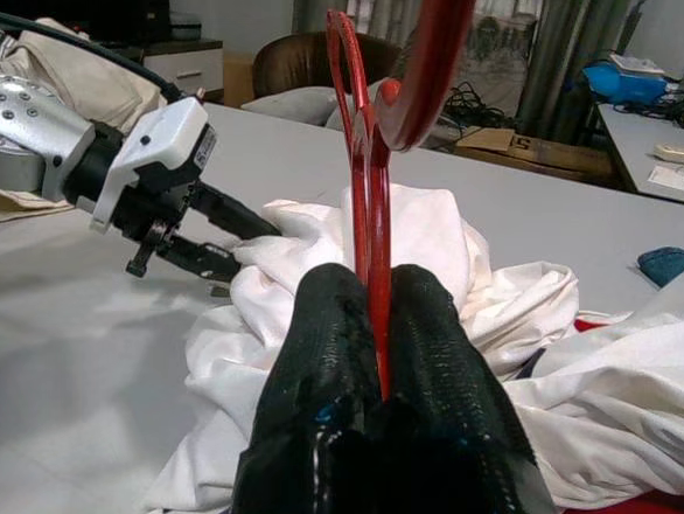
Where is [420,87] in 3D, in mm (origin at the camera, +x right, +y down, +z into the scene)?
(9, -20, 57)

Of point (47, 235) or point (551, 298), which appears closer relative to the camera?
point (551, 298)

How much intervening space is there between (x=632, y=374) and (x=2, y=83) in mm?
353

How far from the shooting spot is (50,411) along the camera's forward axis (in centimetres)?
26.0

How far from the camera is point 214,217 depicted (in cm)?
32.9

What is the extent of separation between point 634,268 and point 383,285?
503 mm

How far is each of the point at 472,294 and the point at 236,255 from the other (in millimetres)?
154

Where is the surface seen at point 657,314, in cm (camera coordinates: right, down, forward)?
(17.3, 3.2, 26.3)

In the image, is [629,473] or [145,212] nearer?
[629,473]

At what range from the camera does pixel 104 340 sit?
0.312 metres

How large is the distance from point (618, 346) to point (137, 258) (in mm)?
268

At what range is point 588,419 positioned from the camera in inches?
8.05

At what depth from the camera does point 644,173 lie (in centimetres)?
81.8

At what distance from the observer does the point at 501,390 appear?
0.220 feet

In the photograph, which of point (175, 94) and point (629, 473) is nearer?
point (629, 473)

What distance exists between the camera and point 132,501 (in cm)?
22.1

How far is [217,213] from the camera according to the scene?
1.071 ft
